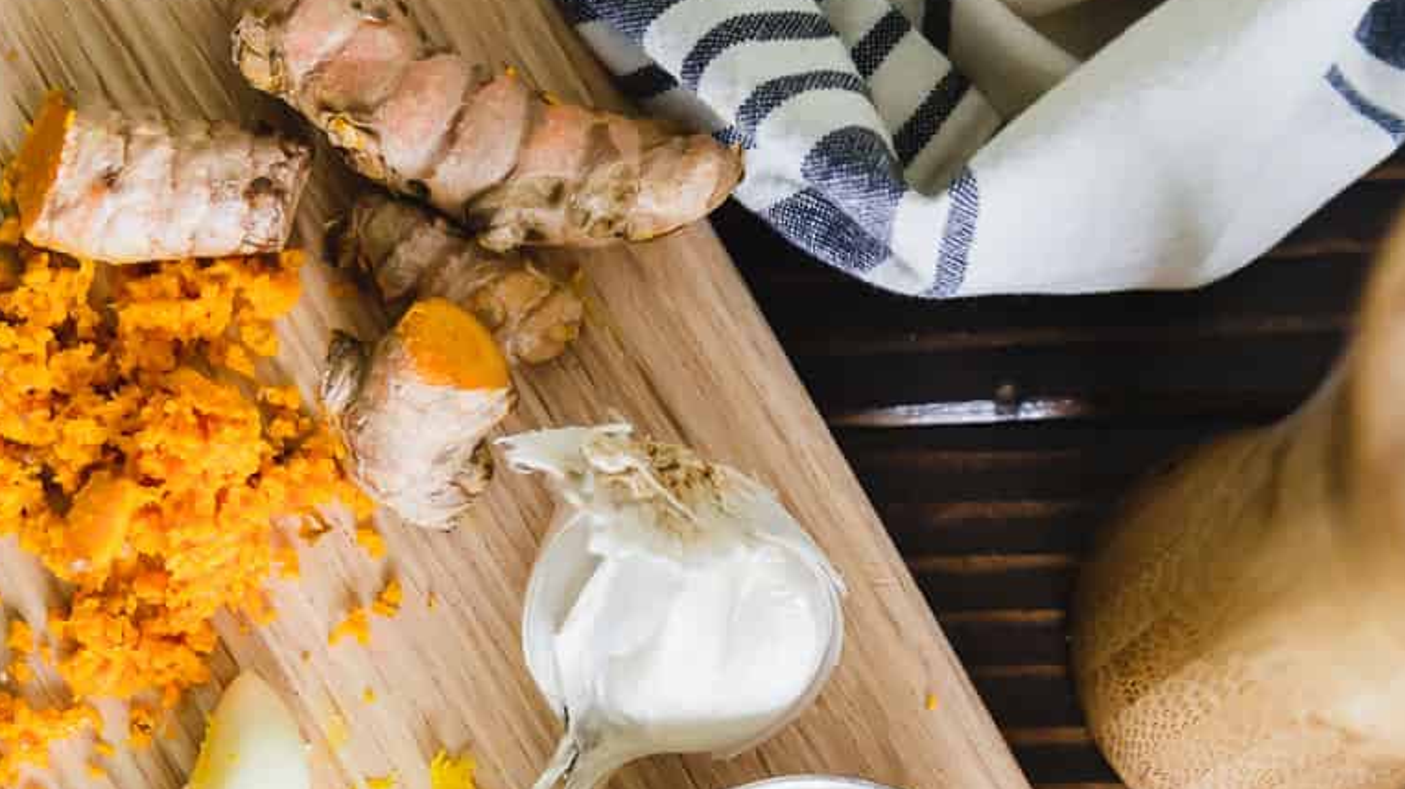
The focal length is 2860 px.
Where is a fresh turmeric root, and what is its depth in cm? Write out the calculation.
Location: (152, 185)
Endpoints: (8, 176), (299, 194)
Span in pixels = √((299 − 8)² + (194 − 176)²) = 292 px
Real span ≈ 3.5 cm
Distance from the camera = focal length × real span ÷ span in pixels = 2860 × 3.5 ÷ 292 = 34.3 cm
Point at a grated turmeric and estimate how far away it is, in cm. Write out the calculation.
Location: (126, 467)
Endpoints: (126, 271), (139, 723)
Span in pixels = √((139 − 126)² + (723 − 271)²) = 452 px
Real span ≈ 5.7 cm
Distance from the camera = focal length × real span ÷ span in pixels = 2860 × 5.7 ÷ 452 = 36.1 cm
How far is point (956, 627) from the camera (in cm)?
37.9
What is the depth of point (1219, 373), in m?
0.379
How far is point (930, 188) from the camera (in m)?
0.364
